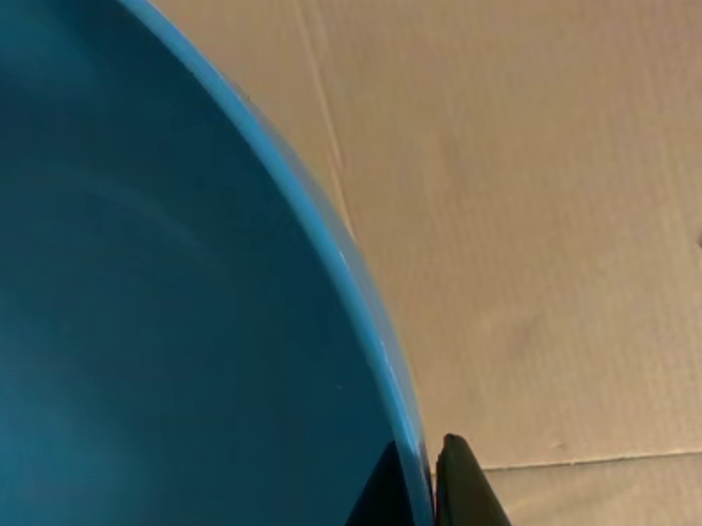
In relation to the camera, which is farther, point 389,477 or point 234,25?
point 234,25

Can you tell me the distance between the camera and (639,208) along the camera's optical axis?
0.286 m

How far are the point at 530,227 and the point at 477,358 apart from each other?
87 mm

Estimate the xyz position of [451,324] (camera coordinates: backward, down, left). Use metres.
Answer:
(-0.347, 0.038, -0.062)

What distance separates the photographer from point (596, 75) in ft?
0.931

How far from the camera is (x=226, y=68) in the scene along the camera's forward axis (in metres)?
0.378

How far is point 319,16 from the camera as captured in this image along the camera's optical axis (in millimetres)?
344

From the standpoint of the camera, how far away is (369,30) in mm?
332

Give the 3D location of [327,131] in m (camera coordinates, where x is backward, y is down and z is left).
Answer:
(-0.356, -0.080, 0.013)

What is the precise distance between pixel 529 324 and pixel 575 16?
167 millimetres

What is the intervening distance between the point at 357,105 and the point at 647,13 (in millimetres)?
163

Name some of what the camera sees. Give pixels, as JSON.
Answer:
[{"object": "dark-blue bowl", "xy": [85, 314]}]

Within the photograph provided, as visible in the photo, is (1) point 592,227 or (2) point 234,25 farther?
(2) point 234,25

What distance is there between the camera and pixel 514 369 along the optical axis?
33.5cm

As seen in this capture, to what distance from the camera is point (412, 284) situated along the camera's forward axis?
13.89 inches

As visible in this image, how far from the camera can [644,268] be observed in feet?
0.956

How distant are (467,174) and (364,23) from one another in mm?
105

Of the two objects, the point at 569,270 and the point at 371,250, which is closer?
the point at 569,270
